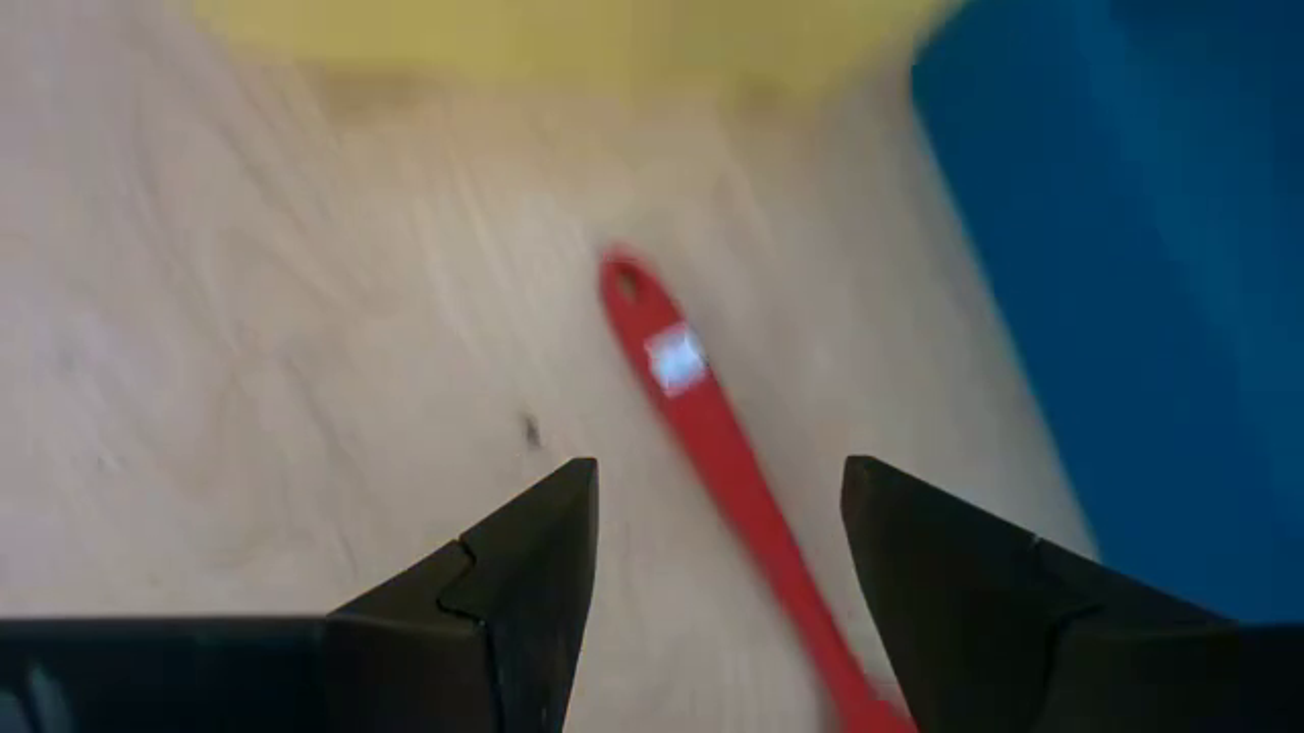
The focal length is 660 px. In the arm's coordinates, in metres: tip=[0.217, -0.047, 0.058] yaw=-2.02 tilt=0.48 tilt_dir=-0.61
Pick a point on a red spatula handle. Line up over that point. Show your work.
Red spatula handle: pixel (705, 440)
Where the gripper would land: (672, 467)
Gap right in the image ≈ 0.008 m
Gap up in the image ≈ 0.007 m
Image right, in the arm's axes = (cos(yaw), sin(yaw)) = (cos(-2.02), sin(-2.02)) = (-0.434, -0.901)
Image up, in the arm's axes = (-sin(yaw), cos(yaw)) = (0.901, -0.434)
Move = gap right × image right + gap up × image up = 0.008 × (-0.434, -0.901) + 0.007 × (0.901, -0.434) = (0.003, -0.010) m
Target = tip + move = (0.217, -0.047) + (0.003, -0.010) = (0.220, -0.057) m
Length of the move = √(0.003² + (-0.010)²) = 0.010 m
Already lined up (within 0.02 m)? 0.010 < 0.02, so yes
